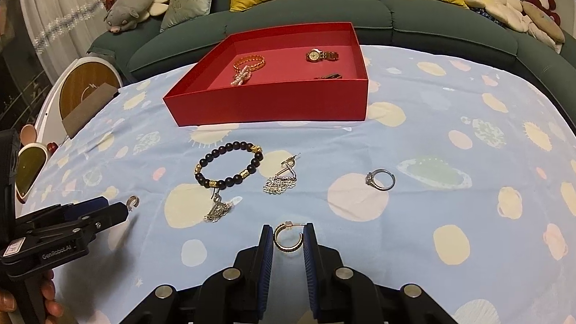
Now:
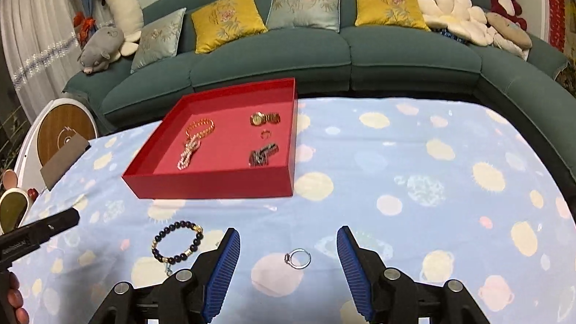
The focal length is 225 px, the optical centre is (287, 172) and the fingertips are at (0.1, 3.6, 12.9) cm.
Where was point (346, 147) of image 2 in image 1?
[410, 85]
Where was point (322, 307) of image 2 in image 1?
[414, 234]
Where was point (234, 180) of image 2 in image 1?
[301, 96]
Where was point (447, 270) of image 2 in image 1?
[518, 209]
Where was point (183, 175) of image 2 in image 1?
[242, 89]
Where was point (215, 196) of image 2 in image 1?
[275, 118]
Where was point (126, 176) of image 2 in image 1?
[169, 97]
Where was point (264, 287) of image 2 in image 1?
[344, 210]
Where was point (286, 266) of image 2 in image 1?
[368, 187]
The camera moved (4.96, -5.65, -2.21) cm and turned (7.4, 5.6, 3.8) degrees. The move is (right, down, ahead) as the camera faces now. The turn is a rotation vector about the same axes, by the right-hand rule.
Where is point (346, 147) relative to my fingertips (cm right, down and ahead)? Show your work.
In image 1: (410, 85)
Lens distortion: too large to triangulate
Estimated depth ≈ 30.3 cm
Right of the camera ≈ 8.2 cm
Down from the camera ≈ -3.4 cm
From the fingertips = (right, down, depth) − fingertips = (8.2, -3.4, 30.3) − (0.1, 3.6, 12.9) = (8.1, -7.0, 17.4) cm
Would closing now pinch that exact spot? no
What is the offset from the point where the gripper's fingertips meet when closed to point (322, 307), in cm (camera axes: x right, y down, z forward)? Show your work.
In image 1: (414, 234)
Lens distortion: too large to triangulate
Estimated depth ≈ 16.2 cm
Right of the camera ≈ 3.0 cm
Down from the camera ≈ 11.3 cm
From the fingertips = (right, down, depth) − fingertips = (3.0, 11.3, 16.2) − (0.1, 3.6, 12.9) = (2.9, 7.7, 3.3) cm
Would closing now pinch that exact spot? no
